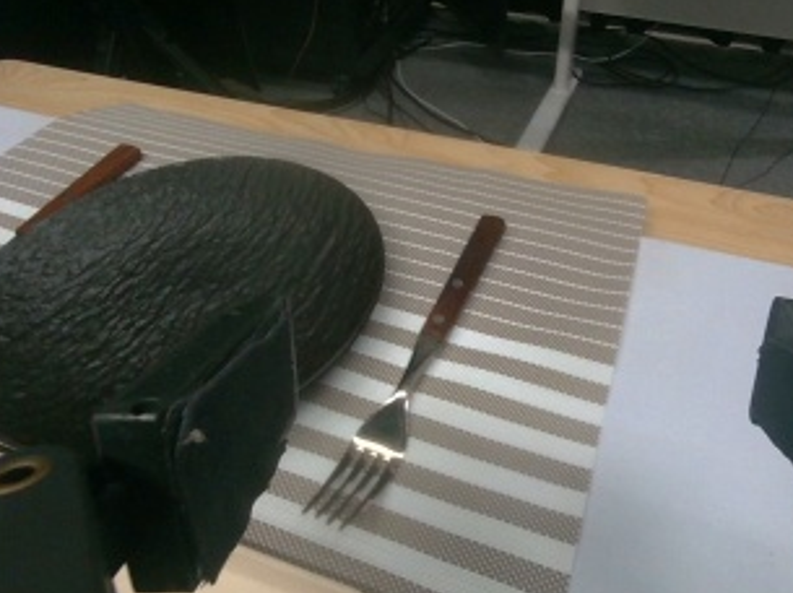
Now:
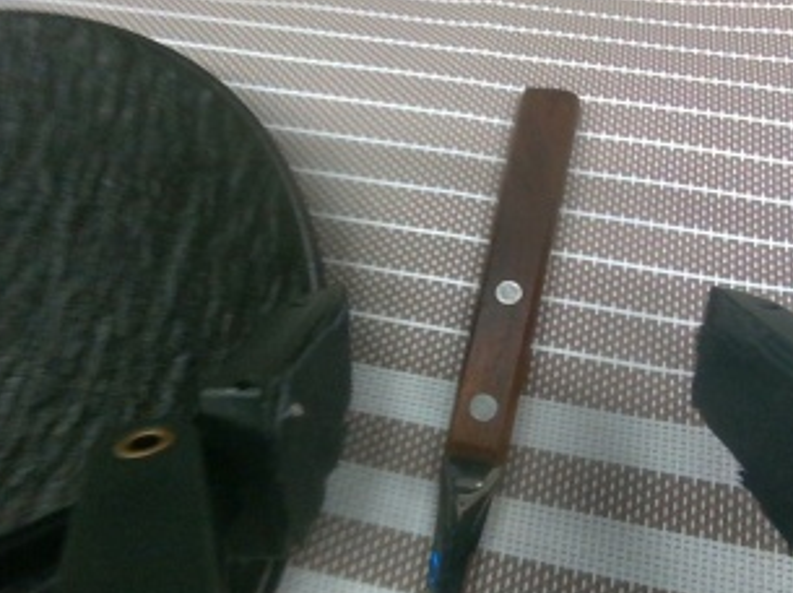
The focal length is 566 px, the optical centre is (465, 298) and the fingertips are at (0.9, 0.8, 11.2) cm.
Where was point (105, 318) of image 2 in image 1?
[288, 271]
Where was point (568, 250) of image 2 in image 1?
[488, 278]
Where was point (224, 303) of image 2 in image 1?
[341, 268]
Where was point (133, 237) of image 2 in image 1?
[305, 245]
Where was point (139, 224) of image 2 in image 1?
[308, 241]
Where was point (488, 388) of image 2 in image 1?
[442, 312]
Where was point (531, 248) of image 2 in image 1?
[470, 271]
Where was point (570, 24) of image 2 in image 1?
[511, 196]
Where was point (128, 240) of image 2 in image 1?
[302, 246]
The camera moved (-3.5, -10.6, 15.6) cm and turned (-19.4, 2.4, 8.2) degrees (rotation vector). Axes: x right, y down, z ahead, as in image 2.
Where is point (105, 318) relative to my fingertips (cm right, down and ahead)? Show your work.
In image 1: (288, 271)
Lens distortion: small
Corrected for the turn = (288, 271) rotated by (19.4, -2.4, -8.2) degrees = (231, 97)
Parallax in y = 97 - 318 = -221 px
Pixels from centre = 97 - 298 = -201 px
Depth = (focal length * move down - pixels from centre * move ahead) / parallax = (566 * (-10.6) - (-201) * 15.6) / (-221) = (-5999.6 - (-3135.6)) / (-221) = -2864 / (-221) = 13.0 cm
Right of the camera = (x - centre x) * depth / focal length = (105 - 465) * 13.0 / 566 = -8.3 cm
Down from the camera = (y - centre y) * depth / focal length = (318 - 298) * 13.0 / 566 = 0.5 cm
From the fingertips = (right, down, depth) - fingertips = (-8.3, 0.5, 13.0) - (0.9, 0.8, 11.2) = (-9.2, -0.3, 1.8) cm
Would closing now pinch that exact spot? no
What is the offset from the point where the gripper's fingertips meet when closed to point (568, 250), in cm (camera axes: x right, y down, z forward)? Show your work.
In image 1: (488, 278)
Lens distortion: small
Corrected for the turn = (488, 278) rotated by (19.4, -2.4, -8.2) degrees = (447, 75)
Parallax in y = 75 - 250 = -175 px
Pixels from centre = 75 - 298 = -223 px
Depth = (focal length * move down - pixels from centre * move ahead) / parallax = (566 * (-10.6) - (-223) * 15.6) / (-175) = (-5999.6 - (-3478.8)) / (-175) = -2520.8 / (-175) = 14.4 cm
Right of the camera = (x - centre x) * depth / focal length = (568 - 465) * 14.4 / 566 = 2.6 cm
Down from the camera = (y - centre y) * depth / focal length = (250 - 298) * 14.4 / 566 = -1.2 cm
From the fingertips = (right, down, depth) - fingertips = (2.6, -1.2, 14.4) - (0.9, 0.8, 11.2) = (1.7, -2.0, 3.2) cm
Would closing now pinch that exact spot? no
